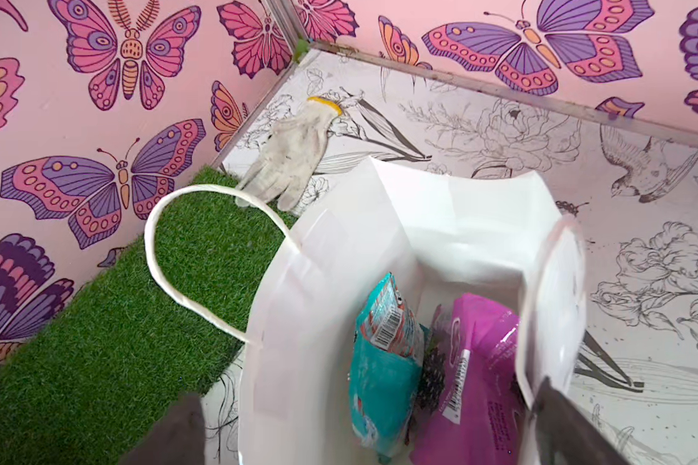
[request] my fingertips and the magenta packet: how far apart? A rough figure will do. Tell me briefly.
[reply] 25 centimetres.
